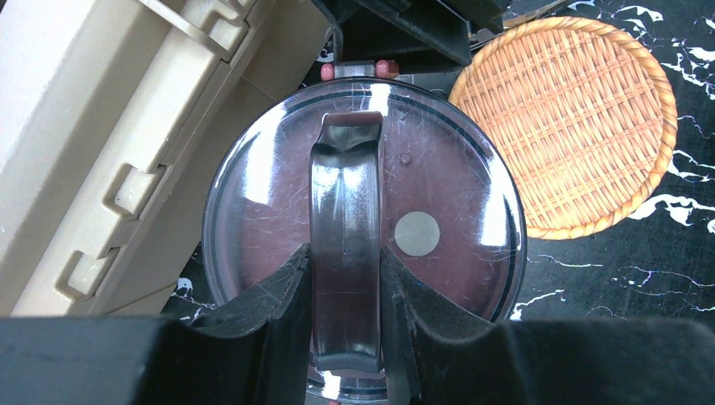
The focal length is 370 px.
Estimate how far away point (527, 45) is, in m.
0.30
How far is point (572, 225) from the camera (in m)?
0.30
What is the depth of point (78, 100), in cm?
13.6
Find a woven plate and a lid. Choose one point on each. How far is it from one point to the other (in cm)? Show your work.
Woven plate: at (561, 90), depth: about 30.1 cm
Lid: at (450, 228), depth: about 16.2 cm
Offset in the image plane: about 16.9 cm
Depth offset = 30.1 - 16.2 = 13.9 cm
Straight-line distance = sqrt(offset in the image plane^2 + depth offset^2) = sqrt(16.9^2 + 13.9^2) = 21.9 cm
